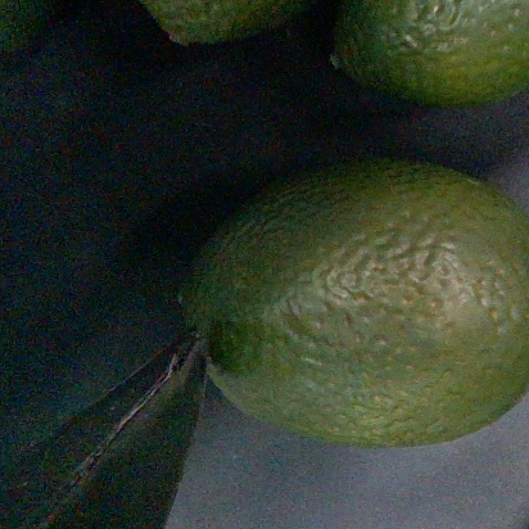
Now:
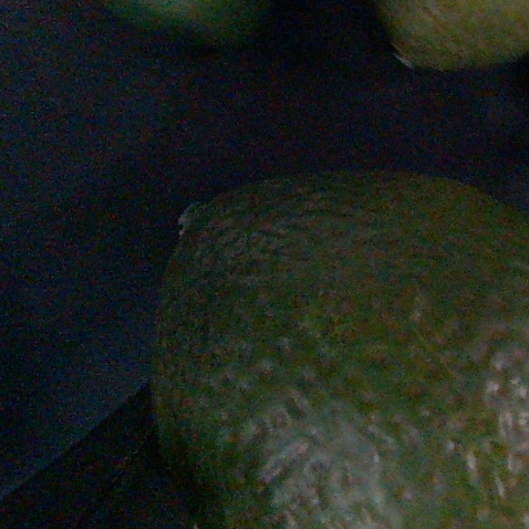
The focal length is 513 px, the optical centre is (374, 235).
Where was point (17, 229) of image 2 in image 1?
out of view
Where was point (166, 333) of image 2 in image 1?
on the gripper
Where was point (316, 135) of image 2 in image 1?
[138, 125]
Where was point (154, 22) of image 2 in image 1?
out of view
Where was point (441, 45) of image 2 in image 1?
[193, 19]
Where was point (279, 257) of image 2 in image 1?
moved
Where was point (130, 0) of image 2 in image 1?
out of view
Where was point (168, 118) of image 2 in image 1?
out of view
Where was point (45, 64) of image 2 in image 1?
out of view
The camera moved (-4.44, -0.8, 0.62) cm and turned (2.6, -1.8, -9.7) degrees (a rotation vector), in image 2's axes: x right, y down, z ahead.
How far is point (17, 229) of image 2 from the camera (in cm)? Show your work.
Match in image 1: out of view, so can't triangulate
Depth by eye ≈ 17.0 cm
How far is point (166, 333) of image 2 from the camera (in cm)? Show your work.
Match in image 1: it moves with the camera, so can't triangulate
Depth by eye ≈ 7.2 cm
